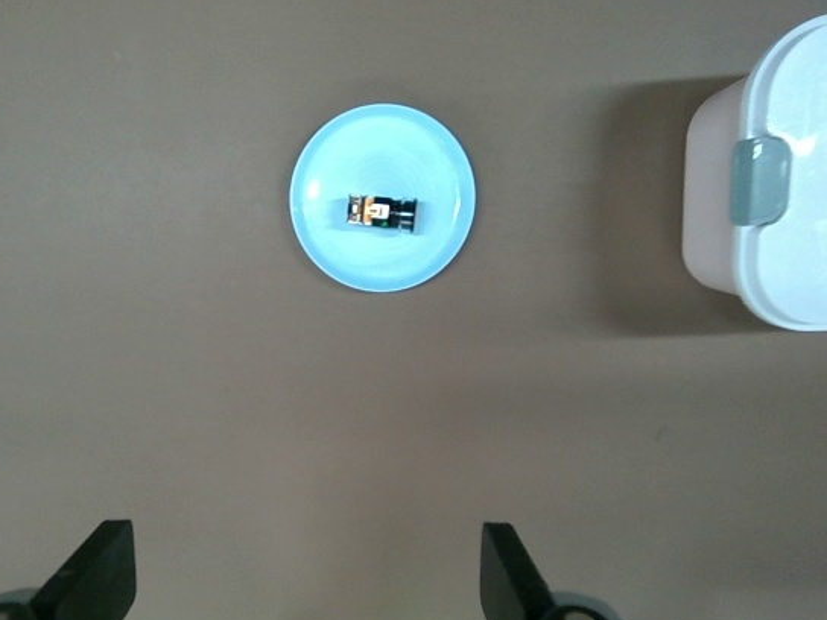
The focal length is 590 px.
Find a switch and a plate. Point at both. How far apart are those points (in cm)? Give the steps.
Switch: at (380, 211), depth ≈ 58.0 cm
Plate: at (341, 251), depth ≈ 61.6 cm
Offset across the image ≈ 5.2 cm
Depth offset = 61.6 − 58.0 = 3.6 cm
Distance = √(offset across the image² + depth offset²) = √(5.2² + 3.6²) = 6.3 cm
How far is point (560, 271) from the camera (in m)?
0.617
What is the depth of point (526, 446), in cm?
65.0
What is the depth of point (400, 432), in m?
0.652
